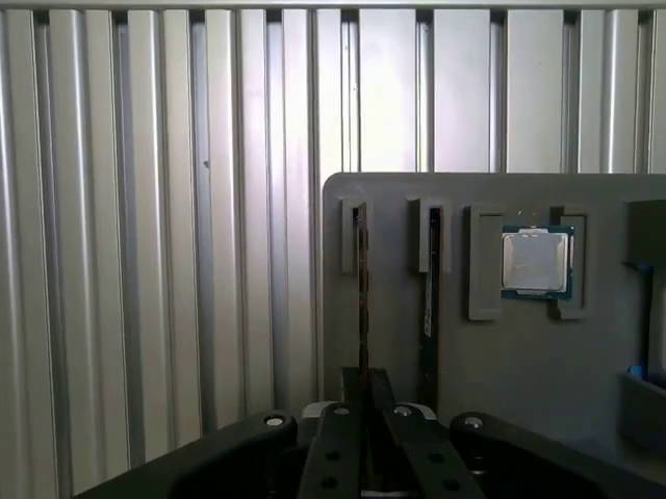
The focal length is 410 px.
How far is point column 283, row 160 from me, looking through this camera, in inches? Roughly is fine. It's about 8 inches away.
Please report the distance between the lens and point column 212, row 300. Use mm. 219 millimetres, roughly.
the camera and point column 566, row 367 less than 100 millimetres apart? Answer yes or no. no
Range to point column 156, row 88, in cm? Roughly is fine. Roughly 21 centimetres.
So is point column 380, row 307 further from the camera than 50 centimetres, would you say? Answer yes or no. no
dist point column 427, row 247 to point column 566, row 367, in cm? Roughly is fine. About 11 centimetres.
